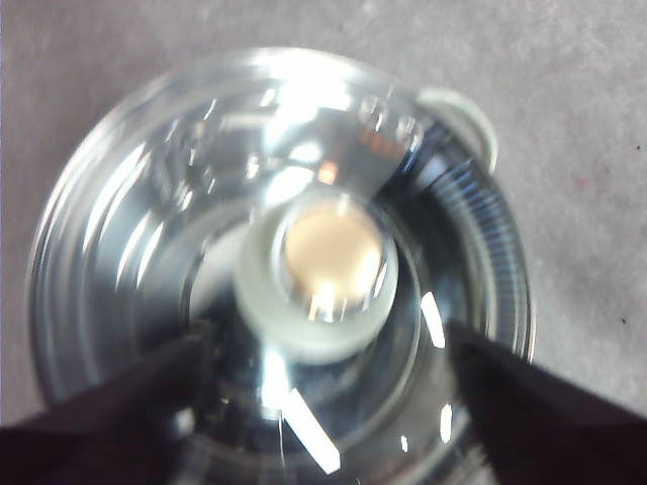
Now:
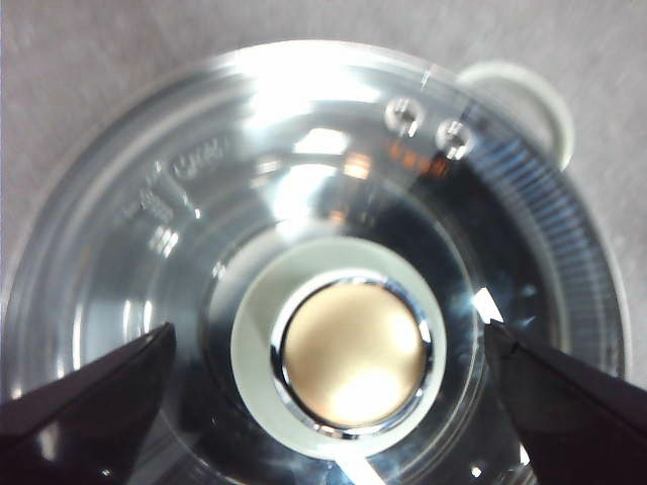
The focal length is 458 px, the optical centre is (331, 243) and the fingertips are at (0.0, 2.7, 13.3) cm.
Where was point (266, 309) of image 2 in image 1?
[266, 233]
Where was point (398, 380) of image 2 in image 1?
[362, 279]
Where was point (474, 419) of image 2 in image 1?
[412, 403]
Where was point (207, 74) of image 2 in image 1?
[228, 63]
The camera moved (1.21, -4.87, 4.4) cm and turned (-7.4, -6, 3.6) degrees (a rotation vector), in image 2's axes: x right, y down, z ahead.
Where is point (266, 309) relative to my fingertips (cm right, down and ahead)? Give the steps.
In image 1: (266, 233)
Lens distortion: small
Without the rotation = (266, 233) rotated by (7.4, 6, -3.6) degrees = (312, 176)
Disparity in y = 176 − 309 = -133 px
Pixels from centre = 176 − 243 = -67 px
Depth = (focal length × move down − pixels from centre × move ahead) ÷ disparity = (458 × (-4.87) − (-67) × 4.4) ÷ (-133) = (-2230.46 − (-294.8)) ÷ (-133) = -1935.66 ÷ (-133) = 14.6 cm
Right of the camera = (x − centre x) × depth ÷ focal length = (266 − 331) × 14.6 ÷ 458 = -2.1 cm
Down from the camera = (y − centre y) × depth ÷ focal length = (309 − 243) × 14.6 ÷ 458 = 2.1 cm
Offset = (right, down, depth) − fingertips = (-2.1, 2.1, 14.6) − (0.0, 2.7, 13.3) = (-2.1, -0.6, 1.3) cm
Is that point where the fingertips would close? maybe
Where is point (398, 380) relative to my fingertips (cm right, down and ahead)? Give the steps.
In image 1: (362, 279)
Lens distortion: small
Without the rotation = (362, 279) rotated by (7.4, 6, -3.6) degrees = (411, 216)
Disparity in y = 216 − 380 = -164 px
Pixels from centre = 216 − 243 = -27 px
Depth = (focal length × move down − pixels from centre × move ahead) ÷ disparity = (458 × (-4.87) − (-27) × 4.4) ÷ (-164) = (-2230.46 − (-118.8)) ÷ (-164) = -2111.66 ÷ (-164) = 12.9 cm
Right of the camera = (x − centre x) × depth ÷ focal length = (398 − 331) × 12.9 ÷ 458 = 1.9 cm
Down from the camera = (y − centre y) × depth ÷ focal length = (380 − 243) × 12.9 ÷ 458 = 3.9 cm
Offset = (right, down, depth) − fingertips = (1.9, 3.9, 12.9) − (0.0, 2.7, 13.3) = (1.9, 1.2, -0.4) cm
Is that point where the fingertips would close? yes
